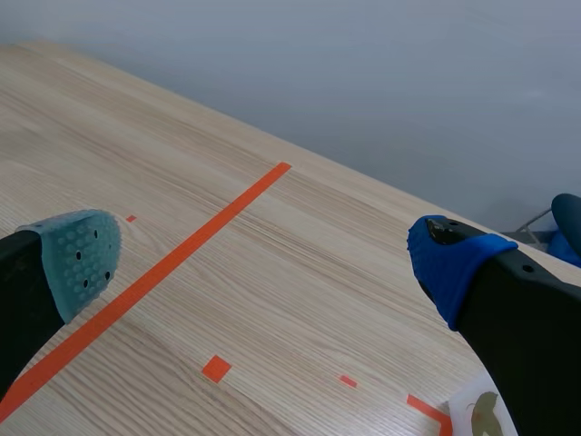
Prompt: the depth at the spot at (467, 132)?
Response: The depth is 591 mm.

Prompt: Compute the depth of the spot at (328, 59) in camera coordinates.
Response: 597 mm or so.

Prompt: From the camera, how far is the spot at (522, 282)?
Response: The depth is 71 mm.

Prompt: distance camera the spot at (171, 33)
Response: It's roughly 667 mm from the lens.

